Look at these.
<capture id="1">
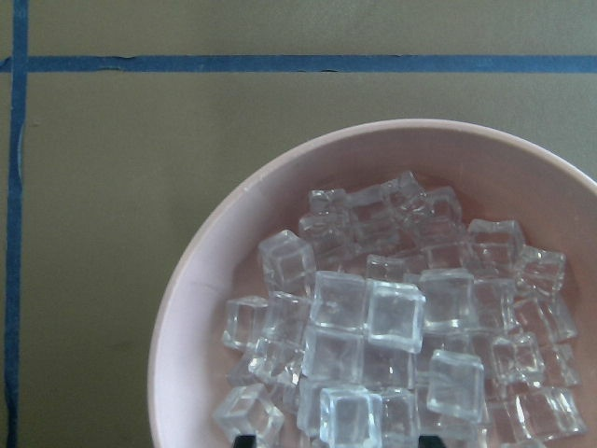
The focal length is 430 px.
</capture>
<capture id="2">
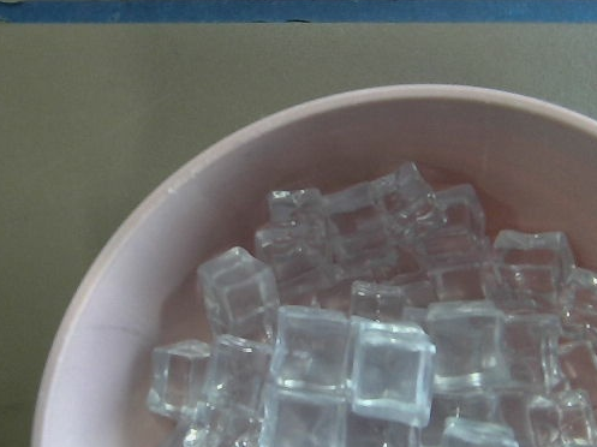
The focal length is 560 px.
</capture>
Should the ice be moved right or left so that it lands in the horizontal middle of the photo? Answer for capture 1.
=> left
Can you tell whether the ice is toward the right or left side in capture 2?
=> right
